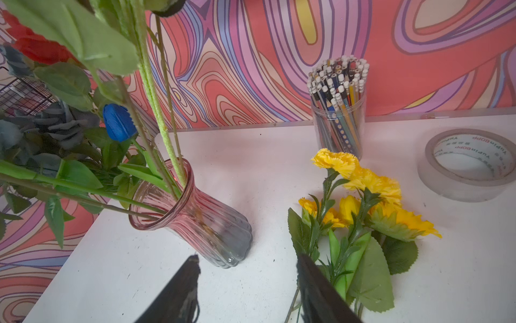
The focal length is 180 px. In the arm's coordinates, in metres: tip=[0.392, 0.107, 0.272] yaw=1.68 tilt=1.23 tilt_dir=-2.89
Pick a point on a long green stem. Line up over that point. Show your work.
Long green stem: pixel (47, 190)
Going straight down, the gripper lands at: (312, 312)
Error right in the image ≈ -0.246 m
Error up in the image ≈ 0.088 m
Image right, in the arm's axes = (cos(yaw), sin(yaw)) = (cos(1.68), sin(1.68)) = (-0.109, 0.994)
Image up, in the arm's axes = (-sin(yaw), cos(yaw)) = (-0.994, -0.109)
Move = error right × image right + error up × image up = -0.246 × (-0.109, 0.994) + 0.088 × (-0.994, -0.109) = (-0.061, -0.254) m
Goal = tip + move = (0.392, 0.107) + (-0.061, -0.254) = (0.331, -0.147) m
Distance to move = √((-0.061)² + (-0.254)²) = 0.261 m
Already lined up (within 0.02 m)? 0.261 ≥ 0.02, so no
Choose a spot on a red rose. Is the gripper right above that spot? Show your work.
Red rose: pixel (43, 51)
Going straight down, the gripper lands at: (312, 312)
Error right in the image ≈ -0.200 m
Error up in the image ≈ 0.187 m
Image right, in the arm's axes = (cos(yaw), sin(yaw)) = (cos(1.68), sin(1.68)) = (-0.109, 0.994)
Image up, in the arm's axes = (-sin(yaw), cos(yaw)) = (-0.994, -0.109)
Move = error right × image right + error up × image up = -0.200 × (-0.109, 0.994) + 0.187 × (-0.994, -0.109) = (-0.164, -0.219) m
Goal = tip + move = (0.392, 0.107) + (-0.164, -0.219) = (0.228, -0.112) m
Distance to move = √((-0.164)² + (-0.219)²) = 0.274 m
Lined up (within 0.02 m)? 0.274 ≥ 0.02, so no
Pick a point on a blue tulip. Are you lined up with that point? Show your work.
Blue tulip: pixel (121, 128)
Going straight down, the gripper lands at: (312, 312)
Error right in the image ≈ -0.167 m
Error up in the image ≈ 0.153 m
Image right, in the arm's axes = (cos(yaw), sin(yaw)) = (cos(1.68), sin(1.68)) = (-0.109, 0.994)
Image up, in the arm's axes = (-sin(yaw), cos(yaw)) = (-0.994, -0.109)
Move = error right × image right + error up × image up = -0.167 × (-0.109, 0.994) + 0.153 × (-0.994, -0.109) = (-0.134, -0.183) m
Goal = tip + move = (0.392, 0.107) + (-0.134, -0.183) = (0.258, -0.076) m
Distance to move = √((-0.134)² + (-0.183)²) = 0.227 m
Lined up (within 0.02 m)? 0.227 ≥ 0.02, so no
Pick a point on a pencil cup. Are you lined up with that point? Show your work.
Pencil cup: pixel (339, 125)
Going straight down, the gripper lands at: (312, 312)
Error right in the image ≈ 0.110 m
Error up in the image ≈ 0.224 m
Image right, in the arm's axes = (cos(yaw), sin(yaw)) = (cos(1.68), sin(1.68)) = (-0.109, 0.994)
Image up, in the arm's axes = (-sin(yaw), cos(yaw)) = (-0.994, -0.109)
Move = error right × image right + error up × image up = 0.110 × (-0.109, 0.994) + 0.224 × (-0.994, -0.109) = (-0.235, 0.085) m
Goal = tip + move = (0.392, 0.107) + (-0.235, 0.085) = (0.157, 0.192) m
Distance to move = √((-0.235)² + 0.085²) = 0.250 m
Lined up (within 0.02 m)? 0.250 ≥ 0.02, so no
